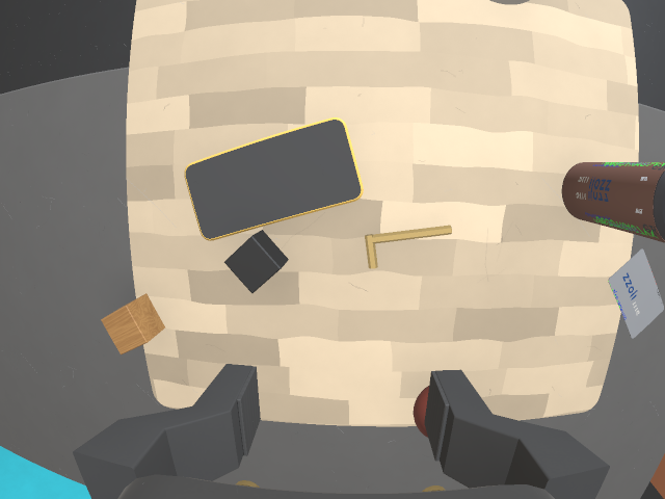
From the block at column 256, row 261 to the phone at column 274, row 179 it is 69 mm.
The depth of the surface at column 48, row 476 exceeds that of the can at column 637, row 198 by 338 mm.
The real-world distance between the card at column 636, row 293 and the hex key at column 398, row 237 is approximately 264 mm.
